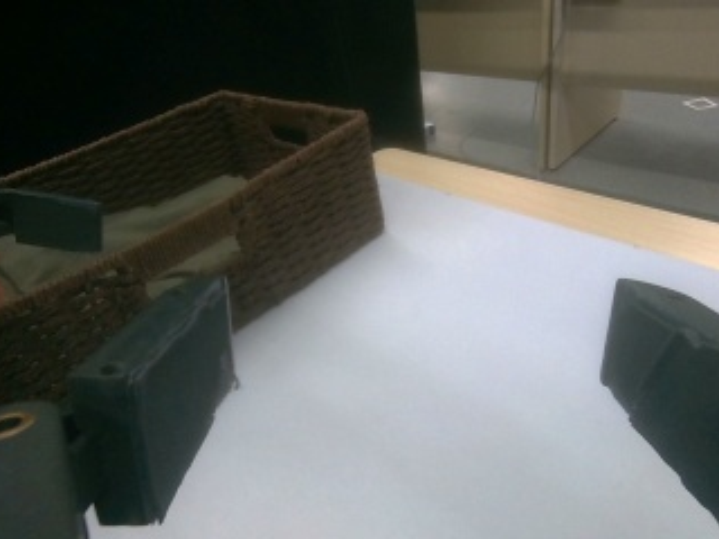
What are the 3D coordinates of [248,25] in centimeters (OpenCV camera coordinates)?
(-29.1, -64.0, 128.3)

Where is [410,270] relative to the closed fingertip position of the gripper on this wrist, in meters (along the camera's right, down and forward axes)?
(0.034, -0.005, 0.329)

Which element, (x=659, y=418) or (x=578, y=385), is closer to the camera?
(x=659, y=418)

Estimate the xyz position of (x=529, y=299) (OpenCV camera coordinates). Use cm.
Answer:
(13.4, 2.4, 38.2)

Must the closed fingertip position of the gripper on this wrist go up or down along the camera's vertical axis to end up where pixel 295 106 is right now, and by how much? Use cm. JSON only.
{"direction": "up", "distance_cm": 17.0}

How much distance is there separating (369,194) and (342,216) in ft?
0.120

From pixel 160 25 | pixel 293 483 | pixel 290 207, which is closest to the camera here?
pixel 293 483

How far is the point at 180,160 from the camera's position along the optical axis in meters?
0.590

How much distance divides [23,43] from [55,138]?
0.191 metres

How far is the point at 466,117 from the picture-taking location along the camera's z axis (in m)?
2.380

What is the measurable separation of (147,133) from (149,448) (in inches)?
22.03

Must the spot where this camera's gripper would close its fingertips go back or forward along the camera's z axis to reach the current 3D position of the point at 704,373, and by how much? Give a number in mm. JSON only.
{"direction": "back", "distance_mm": 41}

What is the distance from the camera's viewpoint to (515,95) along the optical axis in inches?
97.71

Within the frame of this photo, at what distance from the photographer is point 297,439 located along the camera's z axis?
0.322 metres

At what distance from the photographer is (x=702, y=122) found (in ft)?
6.262

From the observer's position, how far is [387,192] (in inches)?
22.22

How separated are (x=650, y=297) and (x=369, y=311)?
327mm

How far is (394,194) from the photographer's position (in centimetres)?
55.5

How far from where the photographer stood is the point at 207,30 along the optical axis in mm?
1237

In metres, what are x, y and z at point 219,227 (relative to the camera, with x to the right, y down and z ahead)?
(-0.105, -0.031, 0.368)

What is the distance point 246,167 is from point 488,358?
0.427 meters

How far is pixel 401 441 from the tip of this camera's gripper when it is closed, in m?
0.219

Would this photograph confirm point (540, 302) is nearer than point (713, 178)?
Yes

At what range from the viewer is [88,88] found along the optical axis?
1.111 meters

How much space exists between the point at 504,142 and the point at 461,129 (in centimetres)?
26.9

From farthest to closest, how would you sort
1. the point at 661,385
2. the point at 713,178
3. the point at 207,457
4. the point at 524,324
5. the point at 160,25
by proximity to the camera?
the point at 713,178
the point at 160,25
the point at 524,324
the point at 207,457
the point at 661,385

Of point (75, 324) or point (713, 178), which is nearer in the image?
point (75, 324)
